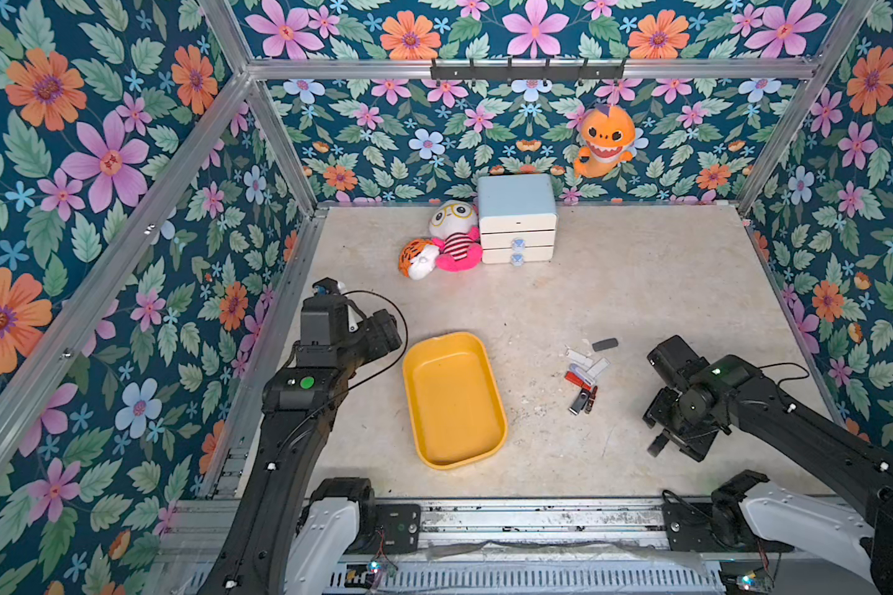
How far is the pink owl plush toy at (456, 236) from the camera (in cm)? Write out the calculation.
Opposite edges: (449, 199), (463, 272)
Physical size ≈ 18.5 cm
Size in the image = √((463 - 449)² + (272 - 199)²) = 74 px
Focal length ≈ 450 px
Depth = focal length · physical size / size in the image = 450 · 18.5 / 74 = 112.5 cm
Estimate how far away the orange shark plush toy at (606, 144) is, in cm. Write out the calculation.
Opposite edges: (580, 139), (631, 148)
Physical size ≈ 11.4 cm
Size in the image = √((631 - 580)² + (148 - 139)²) = 52 px
Depth = focal length · physical size / size in the image = 450 · 11.4 / 52 = 98.7 cm
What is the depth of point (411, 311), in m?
1.038
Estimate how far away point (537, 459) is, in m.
0.828
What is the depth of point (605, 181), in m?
1.213
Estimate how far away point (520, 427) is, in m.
0.863
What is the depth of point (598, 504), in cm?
78.1
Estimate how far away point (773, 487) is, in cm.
63.3
